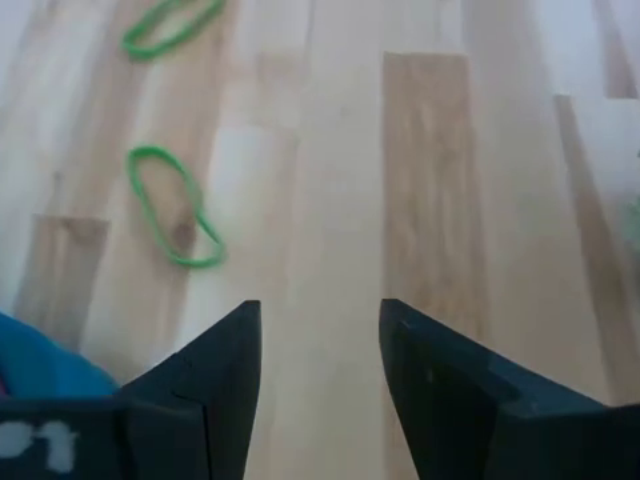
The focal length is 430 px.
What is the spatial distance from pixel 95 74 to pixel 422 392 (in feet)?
0.827

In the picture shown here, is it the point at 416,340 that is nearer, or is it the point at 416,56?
the point at 416,340

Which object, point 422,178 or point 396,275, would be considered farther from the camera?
point 422,178

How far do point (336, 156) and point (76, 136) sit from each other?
5.53 inches

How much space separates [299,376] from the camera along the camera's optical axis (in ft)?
0.587

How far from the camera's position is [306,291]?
194mm

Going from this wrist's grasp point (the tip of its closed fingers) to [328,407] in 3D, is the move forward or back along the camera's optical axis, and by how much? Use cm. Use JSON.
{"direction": "forward", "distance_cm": 6.5}

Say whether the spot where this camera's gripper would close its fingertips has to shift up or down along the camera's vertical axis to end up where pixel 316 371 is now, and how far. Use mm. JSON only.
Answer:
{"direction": "down", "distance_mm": 35}

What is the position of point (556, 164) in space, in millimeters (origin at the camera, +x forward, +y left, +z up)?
(225, -118, 38)

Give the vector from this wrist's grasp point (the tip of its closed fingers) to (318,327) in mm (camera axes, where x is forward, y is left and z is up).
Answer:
(78, 2, -18)

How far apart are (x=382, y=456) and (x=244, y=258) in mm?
101

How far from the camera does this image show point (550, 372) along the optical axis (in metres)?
0.184

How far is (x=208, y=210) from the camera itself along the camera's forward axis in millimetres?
209

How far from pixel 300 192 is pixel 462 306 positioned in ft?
0.298

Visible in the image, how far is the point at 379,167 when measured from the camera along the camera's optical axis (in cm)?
22.1

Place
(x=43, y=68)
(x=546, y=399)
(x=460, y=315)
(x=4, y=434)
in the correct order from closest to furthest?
(x=4, y=434) → (x=546, y=399) → (x=460, y=315) → (x=43, y=68)

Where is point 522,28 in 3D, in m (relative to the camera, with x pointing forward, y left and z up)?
(0.263, -0.118, 0.124)

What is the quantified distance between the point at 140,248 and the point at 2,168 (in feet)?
0.309

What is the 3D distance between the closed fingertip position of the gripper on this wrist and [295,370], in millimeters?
79

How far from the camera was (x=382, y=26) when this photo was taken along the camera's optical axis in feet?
0.858

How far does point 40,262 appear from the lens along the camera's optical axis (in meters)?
0.194

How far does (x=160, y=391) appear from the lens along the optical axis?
0.196ft

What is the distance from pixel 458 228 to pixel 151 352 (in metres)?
0.150

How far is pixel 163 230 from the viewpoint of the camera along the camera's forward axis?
0.203 m

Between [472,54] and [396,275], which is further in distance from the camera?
[472,54]

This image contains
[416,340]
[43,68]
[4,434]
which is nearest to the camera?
[4,434]

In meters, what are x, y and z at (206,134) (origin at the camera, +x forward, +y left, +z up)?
(0.227, 0.061, 0.056)
